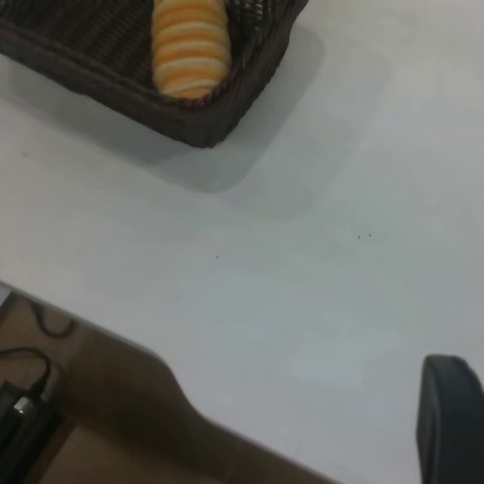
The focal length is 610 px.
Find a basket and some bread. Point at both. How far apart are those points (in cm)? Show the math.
Basket: at (88, 44), depth: about 55.8 cm
Bread: at (191, 40), depth: about 49.1 cm
Difference in the image plane: about 10.3 cm
Depth difference = 55.8 - 49.1 = 6.7 cm
Total distance = sqrt(difference in the image plane^2 + depth difference^2) = sqrt(10.3^2 + 6.7^2) = 12.3 cm
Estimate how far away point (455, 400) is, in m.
0.104
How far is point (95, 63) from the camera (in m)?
0.429
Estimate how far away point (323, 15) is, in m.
0.574
